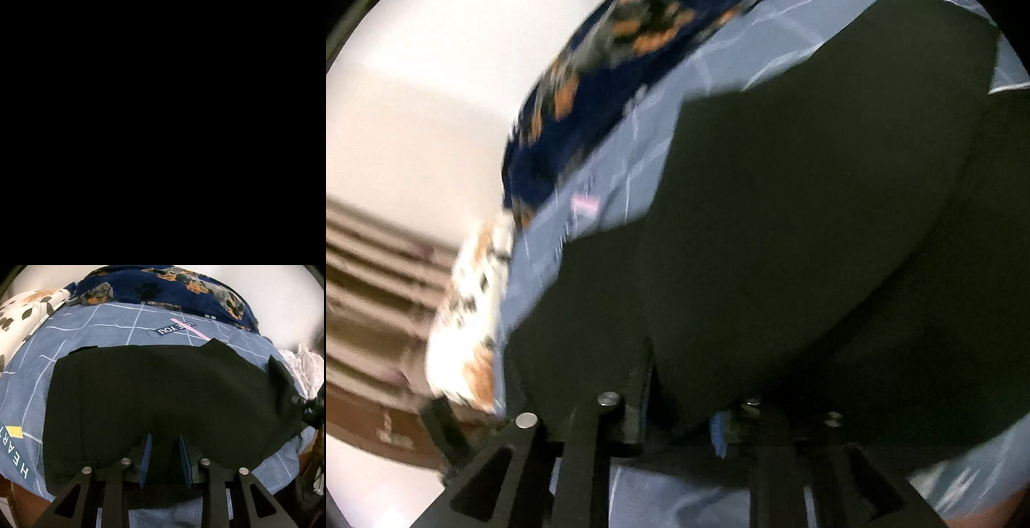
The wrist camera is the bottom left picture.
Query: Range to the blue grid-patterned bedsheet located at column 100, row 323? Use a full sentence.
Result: The camera is separated from the blue grid-patterned bedsheet located at column 100, row 323 by 22.9 centimeters.
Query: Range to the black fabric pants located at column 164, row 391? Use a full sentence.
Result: The camera is separated from the black fabric pants located at column 164, row 391 by 14.1 centimeters.
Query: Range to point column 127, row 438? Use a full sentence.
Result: The camera is separated from point column 127, row 438 by 10.9 centimeters.
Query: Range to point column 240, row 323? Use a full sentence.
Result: The camera is separated from point column 240, row 323 by 40.5 centimeters.
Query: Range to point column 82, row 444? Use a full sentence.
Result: The camera is separated from point column 82, row 444 by 9.4 centimeters.
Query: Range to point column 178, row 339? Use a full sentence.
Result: The camera is separated from point column 178, row 339 by 24.7 centimeters.
